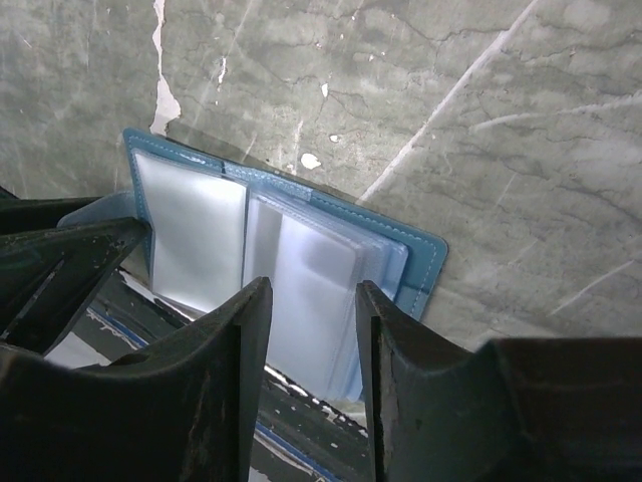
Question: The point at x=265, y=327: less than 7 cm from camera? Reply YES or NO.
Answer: NO

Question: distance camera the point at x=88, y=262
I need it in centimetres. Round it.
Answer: 20 cm

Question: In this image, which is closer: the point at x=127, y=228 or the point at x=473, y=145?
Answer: The point at x=473, y=145

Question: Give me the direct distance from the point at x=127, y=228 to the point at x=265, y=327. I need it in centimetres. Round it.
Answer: 12 cm

